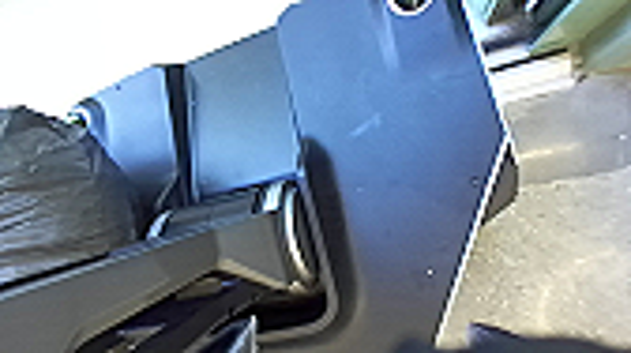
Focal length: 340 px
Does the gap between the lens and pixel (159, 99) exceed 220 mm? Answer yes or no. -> yes
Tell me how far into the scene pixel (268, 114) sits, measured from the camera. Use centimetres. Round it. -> 50 cm
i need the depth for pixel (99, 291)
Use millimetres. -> 172 mm
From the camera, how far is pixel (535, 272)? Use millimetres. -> 614 mm
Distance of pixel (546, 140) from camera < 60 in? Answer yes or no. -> yes
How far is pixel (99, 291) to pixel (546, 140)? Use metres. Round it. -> 0.69 m
